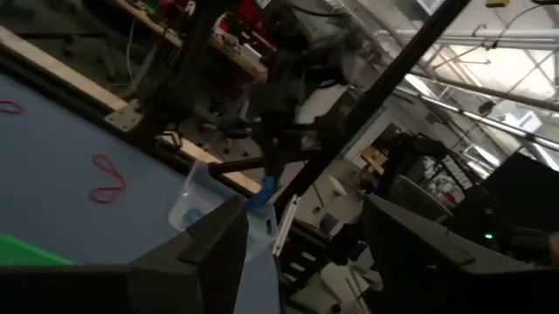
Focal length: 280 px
Input: Which way, and how far, should the hand shift sideways to be centered on the green basket seen at x=20, y=254, in cm? Answer in a sentence.
Output: The side offset from the fingertips to the green basket seen at x=20, y=254 works out to 25.8 cm to the left.
Input: Range to the green basket seen at x=20, y=254, in cm? Answer in a sentence.
Output: The camera depth at the green basket seen at x=20, y=254 is 26.6 cm.
Input: How far above or below the gripper's pointing line does the green basket seen at x=20, y=254 sit in the in-hand camera, in cm? Answer in a sentence.
Output: Measured in the wrist cam image, the green basket seen at x=20, y=254's vertical distance from the end effector's aim line is 12.0 cm down.
